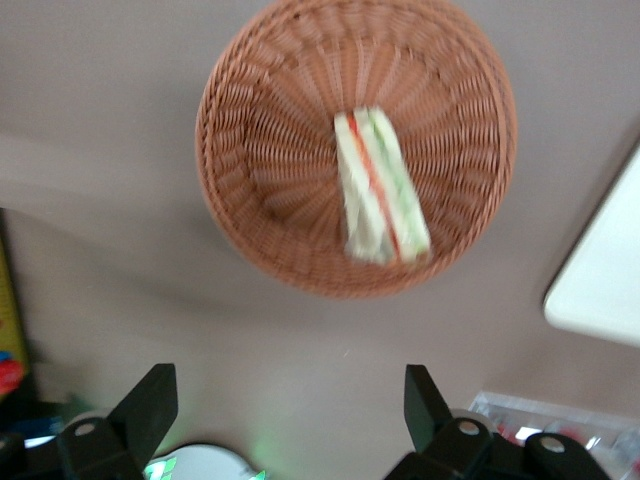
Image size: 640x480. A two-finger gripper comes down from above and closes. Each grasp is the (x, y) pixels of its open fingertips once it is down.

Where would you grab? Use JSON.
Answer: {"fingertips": [[342, 214], [445, 214]]}

